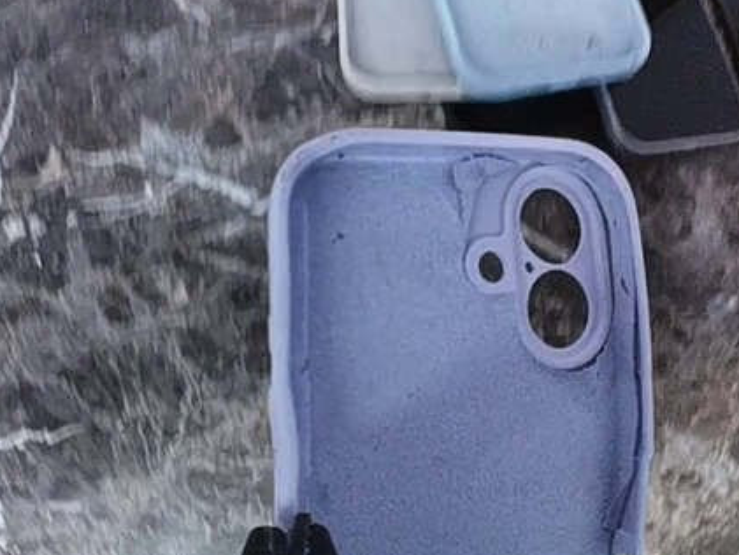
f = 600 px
the lilac case near x=444, y=403 vs the surface at x=113, y=547, which is further away
A: the lilac case near x=444, y=403
B: the surface at x=113, y=547
-> B
Find the depth of the surface at x=481, y=359.
A: 0.065 meters
B: 0.116 meters
-> B
In terms of distance from the camera, does the surface at x=41, y=552 exceed the surface at x=453, y=517?
A: No
B: Yes
-> B
What distance is the surface at x=576, y=206 from the camera at?
A: 0.545 meters
B: 1.132 meters
C: 0.126 meters
D: 0.262 meters
-> C
Tell me the distance between the camera and the surface at x=178, y=253.
A: 0.234 meters
B: 0.918 meters
C: 0.118 meters
D: 0.463 meters
-> A
